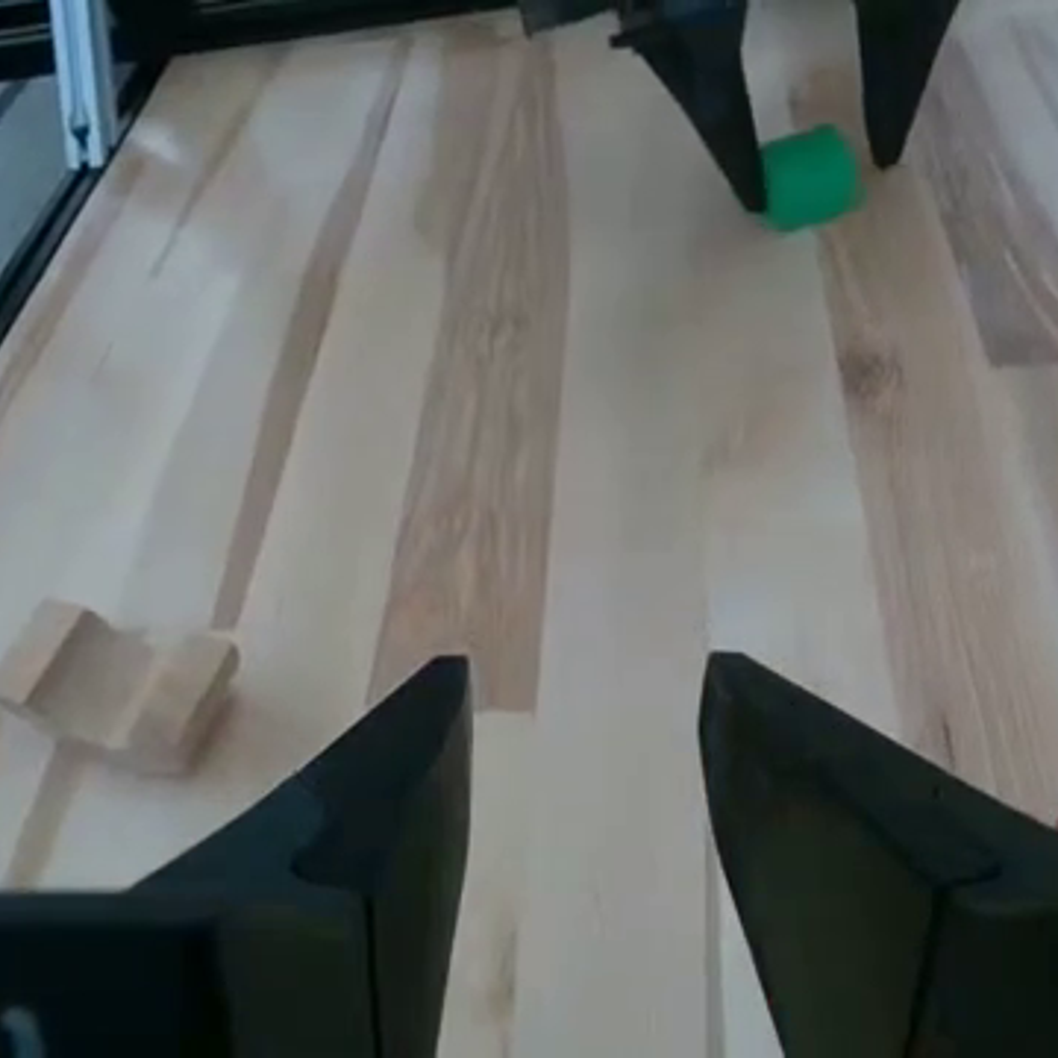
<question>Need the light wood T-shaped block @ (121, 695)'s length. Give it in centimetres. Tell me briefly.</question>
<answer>From one end to the other, the light wood T-shaped block @ (121, 695) is roughly 5.7cm.</answer>
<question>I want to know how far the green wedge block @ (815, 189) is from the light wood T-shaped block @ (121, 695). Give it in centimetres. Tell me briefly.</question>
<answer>The green wedge block @ (815, 189) and the light wood T-shaped block @ (121, 695) are 28.3cm apart.</answer>
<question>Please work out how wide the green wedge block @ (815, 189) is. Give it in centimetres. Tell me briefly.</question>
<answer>The green wedge block @ (815, 189) measures 3.2cm across.</answer>
